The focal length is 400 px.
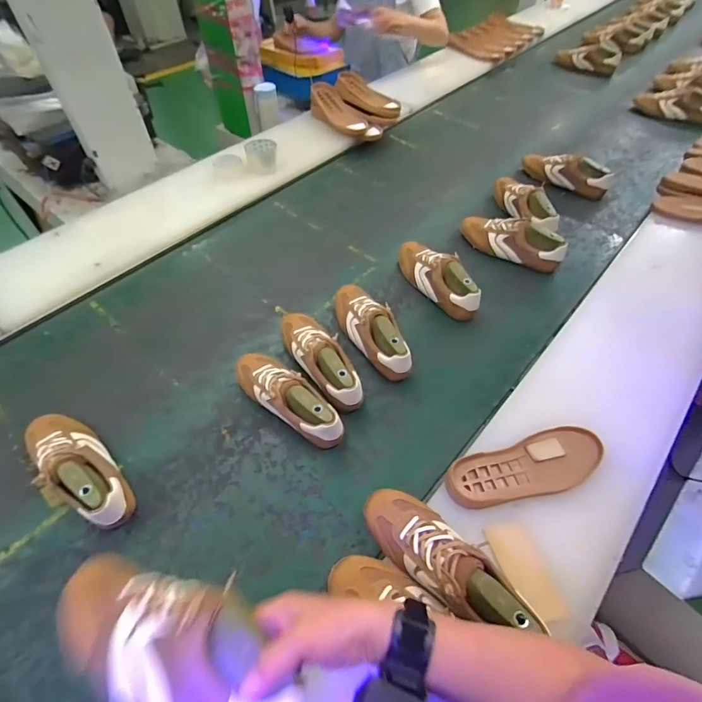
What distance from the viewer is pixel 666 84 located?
5.406 feet

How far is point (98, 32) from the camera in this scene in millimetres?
925

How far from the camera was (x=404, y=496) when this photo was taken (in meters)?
0.578

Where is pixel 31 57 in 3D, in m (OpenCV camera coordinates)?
(-0.789, -0.725, 1.000)

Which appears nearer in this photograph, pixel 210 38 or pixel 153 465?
pixel 153 465

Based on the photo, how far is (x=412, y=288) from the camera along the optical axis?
972 mm

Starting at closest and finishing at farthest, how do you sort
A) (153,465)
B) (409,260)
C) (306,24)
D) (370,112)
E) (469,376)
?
1. (153,465)
2. (469,376)
3. (409,260)
4. (370,112)
5. (306,24)

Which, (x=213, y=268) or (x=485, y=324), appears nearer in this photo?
(x=485, y=324)

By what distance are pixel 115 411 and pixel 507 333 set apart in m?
0.810

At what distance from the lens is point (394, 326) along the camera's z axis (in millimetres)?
786

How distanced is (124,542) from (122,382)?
315mm

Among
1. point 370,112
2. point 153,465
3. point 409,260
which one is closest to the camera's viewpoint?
point 153,465

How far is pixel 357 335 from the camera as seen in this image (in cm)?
84.6

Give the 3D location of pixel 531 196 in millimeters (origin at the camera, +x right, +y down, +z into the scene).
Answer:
(479, -410, 1072)

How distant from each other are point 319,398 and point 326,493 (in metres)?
0.158

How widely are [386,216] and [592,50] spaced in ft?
5.000

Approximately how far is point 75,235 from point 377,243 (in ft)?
2.355

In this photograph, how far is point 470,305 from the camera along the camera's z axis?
2.852 ft

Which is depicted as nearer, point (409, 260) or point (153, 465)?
point (153, 465)

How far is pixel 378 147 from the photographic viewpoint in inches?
54.38

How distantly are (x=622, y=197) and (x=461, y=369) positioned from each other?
0.909 meters

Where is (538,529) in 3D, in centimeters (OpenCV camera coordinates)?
(28.5, 27.2, 61.7)

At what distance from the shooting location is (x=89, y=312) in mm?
905
